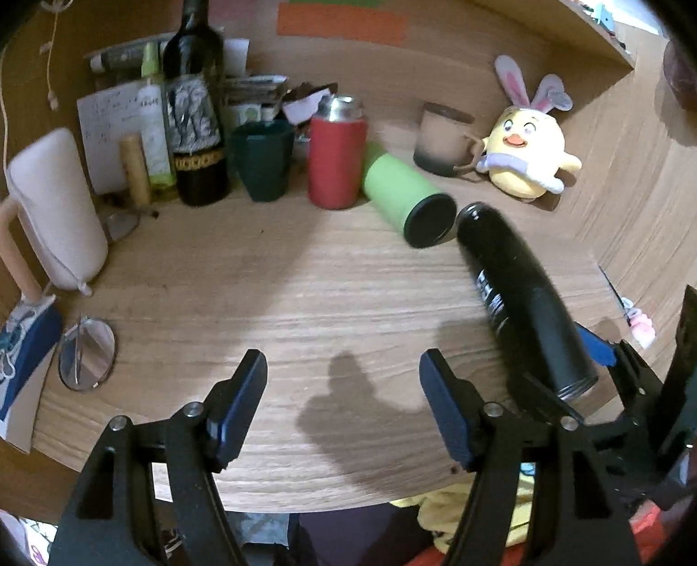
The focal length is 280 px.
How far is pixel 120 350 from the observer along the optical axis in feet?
0.515

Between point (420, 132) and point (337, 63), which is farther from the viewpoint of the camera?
point (420, 132)

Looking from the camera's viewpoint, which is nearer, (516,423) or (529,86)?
(516,423)

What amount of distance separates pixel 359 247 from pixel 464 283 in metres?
0.110

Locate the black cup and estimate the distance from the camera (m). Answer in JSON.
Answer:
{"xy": [521, 294], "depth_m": 0.181}

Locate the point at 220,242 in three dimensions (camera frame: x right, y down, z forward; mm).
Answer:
(-127, -41, 256)

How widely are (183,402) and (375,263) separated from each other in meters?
0.198

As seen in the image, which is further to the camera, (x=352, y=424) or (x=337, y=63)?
(x=337, y=63)

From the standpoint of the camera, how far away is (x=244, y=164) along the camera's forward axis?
0.892 feet

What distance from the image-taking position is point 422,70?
0.367 meters

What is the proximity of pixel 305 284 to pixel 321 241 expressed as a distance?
0.201ft

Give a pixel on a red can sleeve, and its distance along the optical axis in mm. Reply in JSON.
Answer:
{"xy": [338, 158], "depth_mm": 269}

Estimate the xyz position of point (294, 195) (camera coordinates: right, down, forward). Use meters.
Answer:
(-0.067, -0.109, 0.332)

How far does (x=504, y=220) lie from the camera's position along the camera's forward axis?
239 millimetres

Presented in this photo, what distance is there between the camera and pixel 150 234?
0.253m

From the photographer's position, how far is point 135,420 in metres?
0.126

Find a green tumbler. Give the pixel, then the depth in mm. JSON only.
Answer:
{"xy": [403, 203], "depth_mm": 254}

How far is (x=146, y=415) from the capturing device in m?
0.131

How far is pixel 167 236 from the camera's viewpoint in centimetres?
25.3

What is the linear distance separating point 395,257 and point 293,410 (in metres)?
0.173
